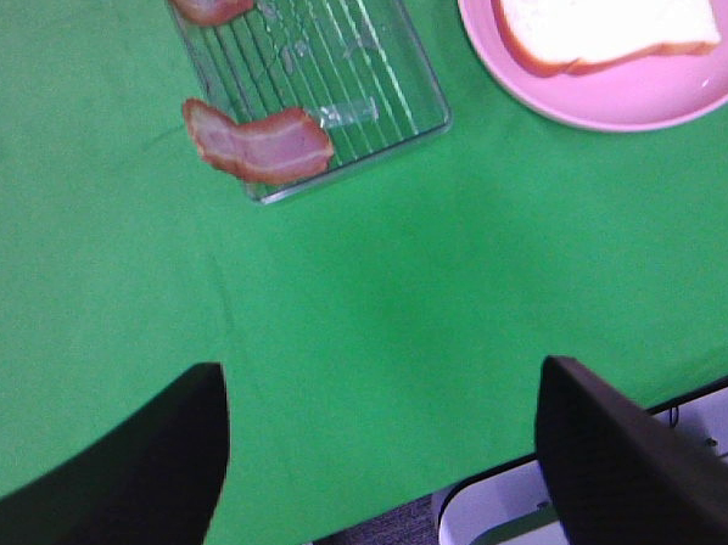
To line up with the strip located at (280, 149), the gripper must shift left.
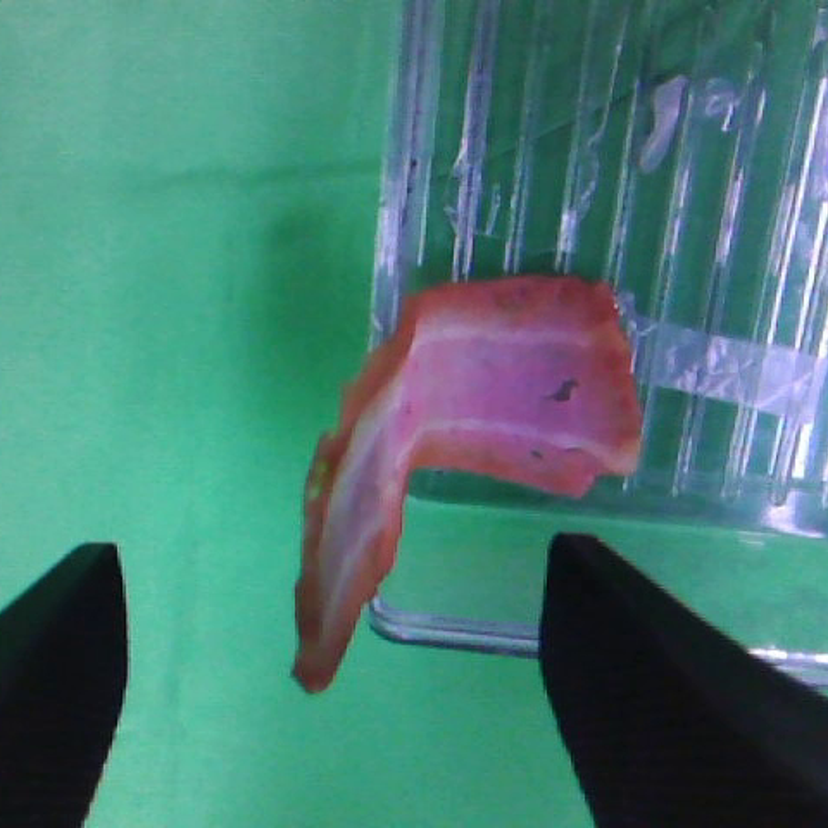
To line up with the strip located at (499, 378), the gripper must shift right.
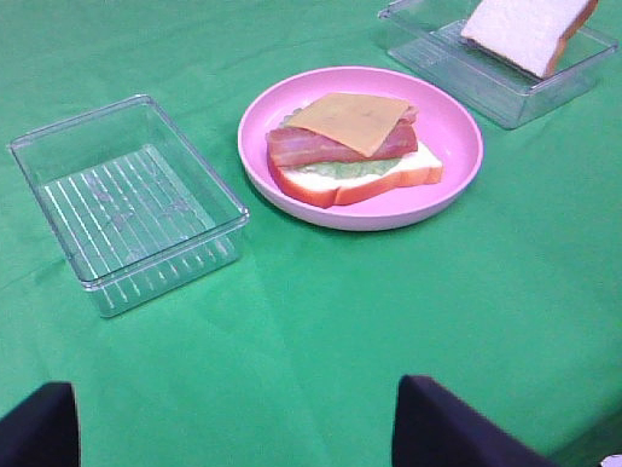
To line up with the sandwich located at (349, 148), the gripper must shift right.
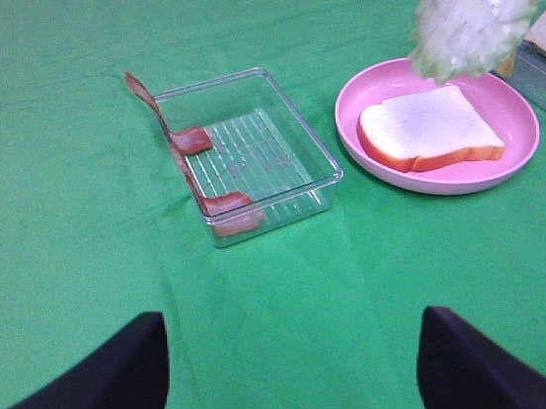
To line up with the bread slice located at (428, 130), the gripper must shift right.
